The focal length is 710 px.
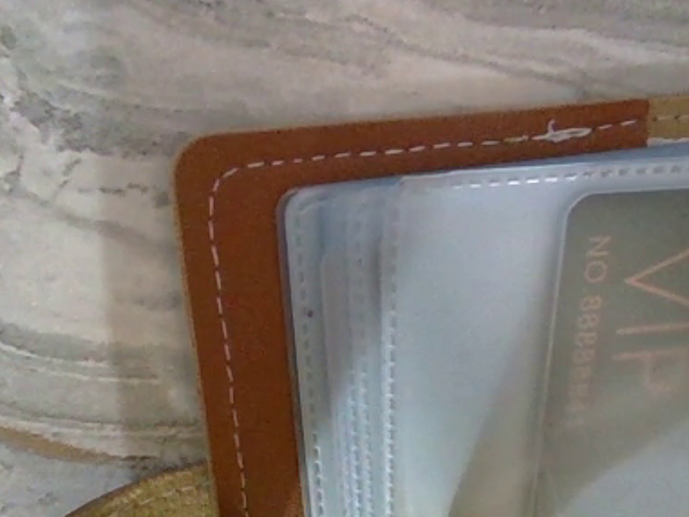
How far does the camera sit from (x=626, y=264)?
84 millimetres

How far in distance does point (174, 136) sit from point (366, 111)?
0.022 metres

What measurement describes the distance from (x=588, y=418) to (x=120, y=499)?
60 millimetres

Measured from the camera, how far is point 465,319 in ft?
0.271

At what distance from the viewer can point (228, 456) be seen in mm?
87

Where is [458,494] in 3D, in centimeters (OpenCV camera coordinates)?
(1.4, 3.0, 8.9)

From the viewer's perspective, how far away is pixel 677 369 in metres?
0.089

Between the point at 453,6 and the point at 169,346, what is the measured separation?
0.052 m

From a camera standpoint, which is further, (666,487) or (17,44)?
(666,487)

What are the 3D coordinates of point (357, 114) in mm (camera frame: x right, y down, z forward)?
(1, -17, 83)

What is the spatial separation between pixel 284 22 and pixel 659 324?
5.7 centimetres

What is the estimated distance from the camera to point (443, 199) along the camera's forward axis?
7.9cm

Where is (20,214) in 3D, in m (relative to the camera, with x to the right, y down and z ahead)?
(-0.036, -0.005, 0.078)

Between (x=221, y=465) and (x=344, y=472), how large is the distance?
1.5 centimetres

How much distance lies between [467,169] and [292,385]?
3.3 centimetres

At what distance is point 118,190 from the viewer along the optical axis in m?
0.080

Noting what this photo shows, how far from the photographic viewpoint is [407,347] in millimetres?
83

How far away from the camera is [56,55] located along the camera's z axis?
0.074 meters

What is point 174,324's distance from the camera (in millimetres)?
85
